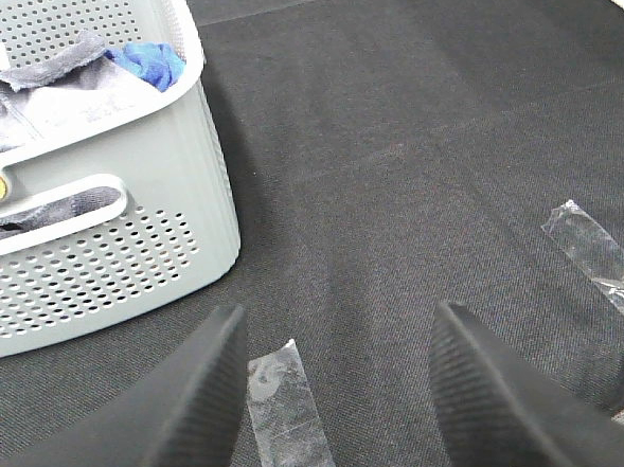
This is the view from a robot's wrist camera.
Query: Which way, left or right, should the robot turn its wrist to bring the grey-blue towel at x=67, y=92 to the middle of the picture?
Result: Left.
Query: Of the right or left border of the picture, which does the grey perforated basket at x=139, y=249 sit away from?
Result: Right.
